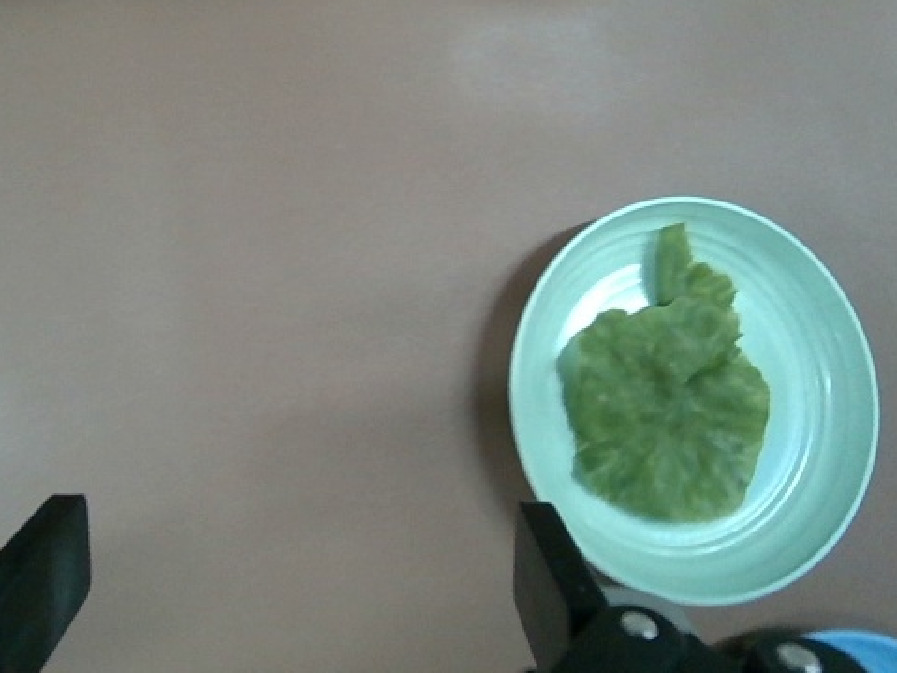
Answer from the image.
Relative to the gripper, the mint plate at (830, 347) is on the right.
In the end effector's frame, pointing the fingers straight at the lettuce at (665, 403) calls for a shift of 17.0 cm to the right and 2.7 cm down.
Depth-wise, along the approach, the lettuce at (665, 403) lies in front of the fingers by 20.0 cm.
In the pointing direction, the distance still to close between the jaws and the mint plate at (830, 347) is 21.7 cm.
